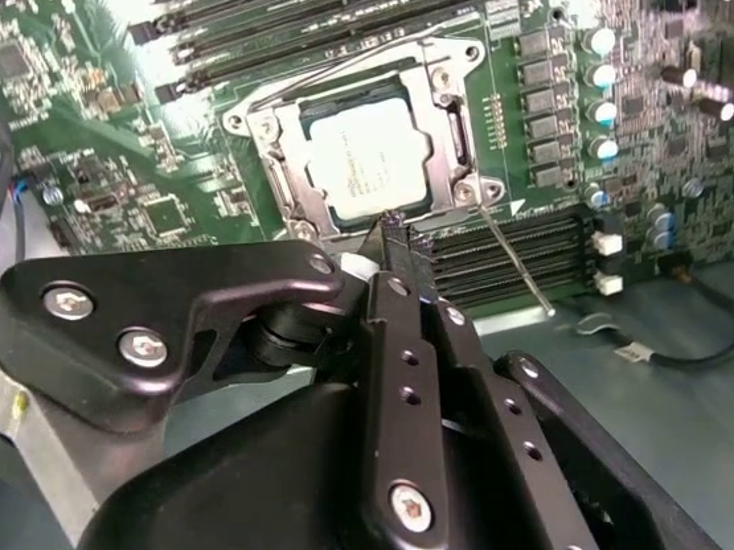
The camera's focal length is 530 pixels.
- how far away is point (1, 499) from the camera in this shot
- approximately 0.234 metres
- Estimate how far from the lens point (306, 463) is.
- approximately 0.070 metres
- Point (683, 270) is how far from the camera?
- approximately 0.231 metres
